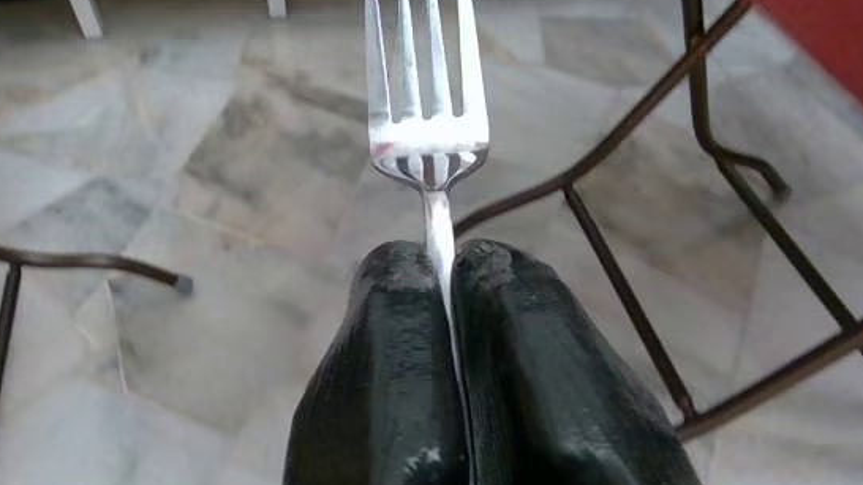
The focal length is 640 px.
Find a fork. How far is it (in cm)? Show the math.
Pixel: (429, 152)
Edges: (370, 142), (487, 137)
Apparent size = √((487 − 370)² + (142 − 137)²) = 117 px
Real size ≈ 2.1 cm
Distance from the camera = focal length × real size ÷ apparent size = 640 × 2.1 ÷ 117 = 11.5 cm
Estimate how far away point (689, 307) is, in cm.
93.3
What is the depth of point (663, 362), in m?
0.817
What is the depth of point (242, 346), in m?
0.916
